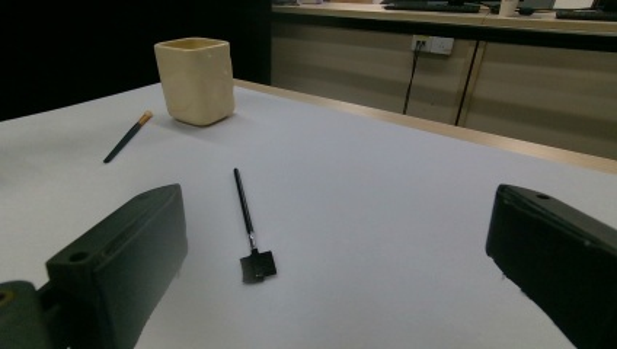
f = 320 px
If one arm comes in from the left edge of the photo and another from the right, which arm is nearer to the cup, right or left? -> Left.
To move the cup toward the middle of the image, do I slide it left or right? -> Right.
